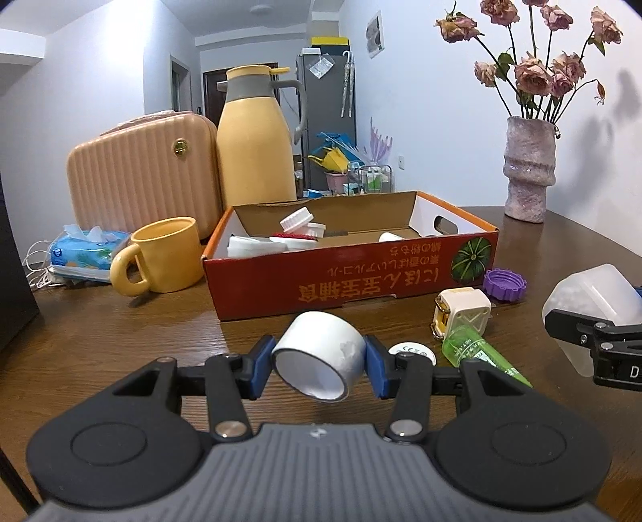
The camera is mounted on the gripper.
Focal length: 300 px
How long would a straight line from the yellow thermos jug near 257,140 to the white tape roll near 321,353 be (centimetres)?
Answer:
Close to 43.2 centimetres.
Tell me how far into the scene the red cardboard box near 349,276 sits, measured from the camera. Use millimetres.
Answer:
I'd say 295 millimetres.
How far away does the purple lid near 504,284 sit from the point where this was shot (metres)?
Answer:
It's 0.301 metres away.
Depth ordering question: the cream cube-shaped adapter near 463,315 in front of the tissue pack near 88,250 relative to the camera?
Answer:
yes
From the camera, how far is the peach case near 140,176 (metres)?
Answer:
About 0.436 metres.
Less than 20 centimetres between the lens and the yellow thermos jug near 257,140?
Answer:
no
